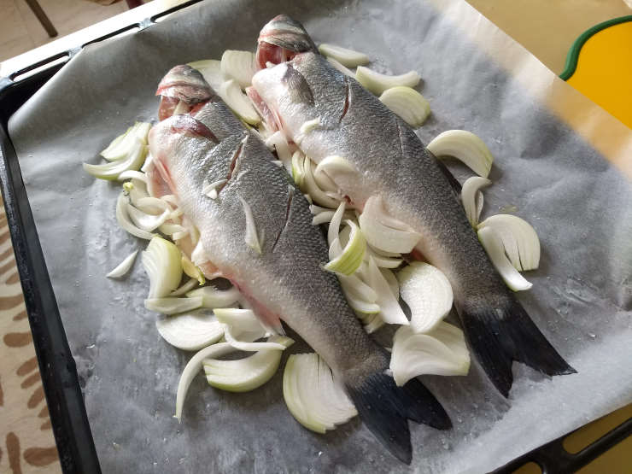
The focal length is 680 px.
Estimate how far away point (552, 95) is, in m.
0.571
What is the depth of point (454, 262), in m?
0.489
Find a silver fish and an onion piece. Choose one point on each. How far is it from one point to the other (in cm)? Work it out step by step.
Silver fish: at (282, 258), depth ≈ 47.8 cm
Onion piece: at (245, 369), depth ≈ 46.9 cm
Difference across the image ≈ 8.1 cm
Depth difference = 47.8 - 46.9 = 0.9 cm
Total distance = √(difference across the image² + depth difference²) = √(8.1² + 0.9²) = 8.1 cm
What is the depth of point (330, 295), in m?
0.470
